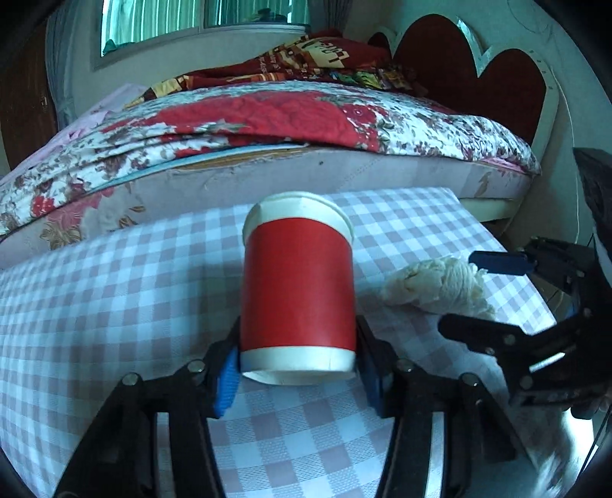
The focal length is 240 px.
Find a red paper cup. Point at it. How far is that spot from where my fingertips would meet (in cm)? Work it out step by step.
Where the fingertips would meet: at (298, 322), depth ≈ 13.1 cm
Red paper cup: at (298, 293), depth ≈ 8.9 cm
Forward = object depth - fingertip depth = 8.9 - 13.1 = -4.2 cm
Right of the fingertips ≈ 0.0 cm
Down from the fingertips ≈ -2.3 cm
Straight-line distance = √(forward² + right² + down²) = √((-4.2)² + 0.0² + (-2.3)²) = 4.8 cm
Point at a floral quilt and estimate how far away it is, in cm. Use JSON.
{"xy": [205, 120], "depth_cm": 23.3}
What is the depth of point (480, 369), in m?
0.11
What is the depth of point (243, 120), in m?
0.24
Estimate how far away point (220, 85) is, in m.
0.72
